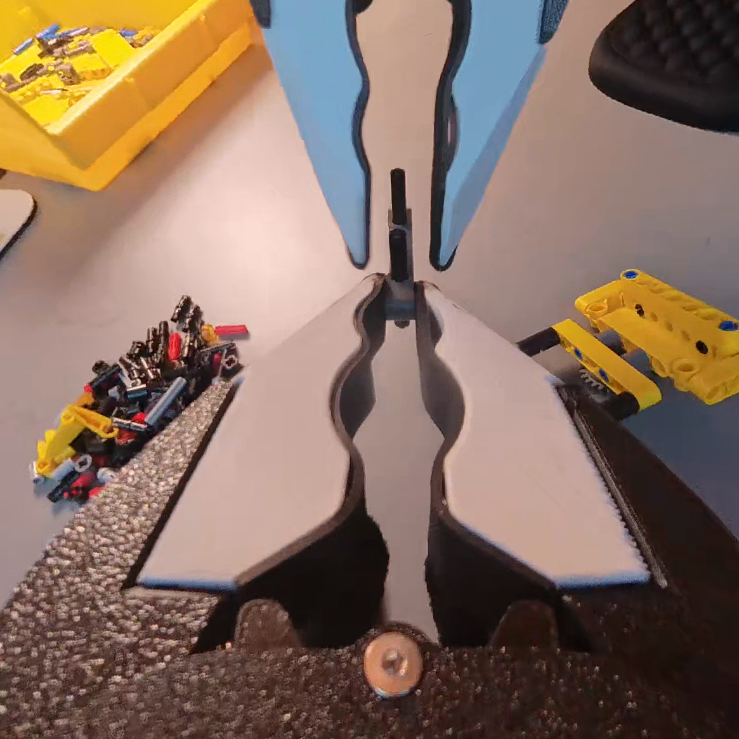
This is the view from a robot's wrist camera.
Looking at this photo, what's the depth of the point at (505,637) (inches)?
2.3 inches
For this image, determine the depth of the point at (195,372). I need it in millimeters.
239 millimeters
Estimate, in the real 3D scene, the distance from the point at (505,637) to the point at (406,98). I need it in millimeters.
342 millimeters
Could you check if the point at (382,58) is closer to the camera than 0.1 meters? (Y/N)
N
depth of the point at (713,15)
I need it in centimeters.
26.5 centimeters
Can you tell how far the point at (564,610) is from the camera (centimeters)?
6.2 centimeters
